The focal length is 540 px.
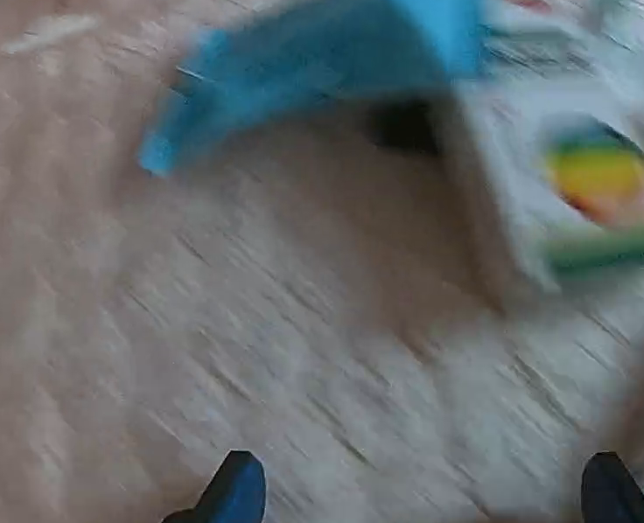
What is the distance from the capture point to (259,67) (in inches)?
6.82

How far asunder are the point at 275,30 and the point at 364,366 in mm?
116

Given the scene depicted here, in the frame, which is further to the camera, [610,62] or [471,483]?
[610,62]

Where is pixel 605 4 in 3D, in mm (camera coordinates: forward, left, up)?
(186, -113, 113)

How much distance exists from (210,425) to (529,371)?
89mm

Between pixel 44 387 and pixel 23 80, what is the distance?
187 millimetres

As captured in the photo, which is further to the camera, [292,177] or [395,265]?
[292,177]

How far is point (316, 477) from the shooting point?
0.422 feet

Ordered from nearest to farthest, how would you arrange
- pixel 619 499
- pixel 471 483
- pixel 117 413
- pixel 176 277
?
pixel 619 499 < pixel 471 483 < pixel 117 413 < pixel 176 277

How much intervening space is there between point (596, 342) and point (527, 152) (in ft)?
0.193

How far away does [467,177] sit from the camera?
149mm

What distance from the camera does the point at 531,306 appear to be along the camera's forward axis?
0.488 ft

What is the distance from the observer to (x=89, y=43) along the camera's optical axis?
0.261m

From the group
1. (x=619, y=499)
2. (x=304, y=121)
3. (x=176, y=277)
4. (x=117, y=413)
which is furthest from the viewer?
(x=304, y=121)

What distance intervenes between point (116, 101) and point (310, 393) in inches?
6.46

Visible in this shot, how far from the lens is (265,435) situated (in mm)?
136

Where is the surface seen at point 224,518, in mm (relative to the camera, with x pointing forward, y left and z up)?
(91, 20, -46)

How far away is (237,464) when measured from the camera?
0.108 metres

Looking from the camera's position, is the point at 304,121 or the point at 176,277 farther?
the point at 304,121

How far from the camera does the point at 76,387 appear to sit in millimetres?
149

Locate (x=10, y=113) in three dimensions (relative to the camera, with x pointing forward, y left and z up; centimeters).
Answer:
(23.5, 16.2, 7.8)

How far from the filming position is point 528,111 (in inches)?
5.65
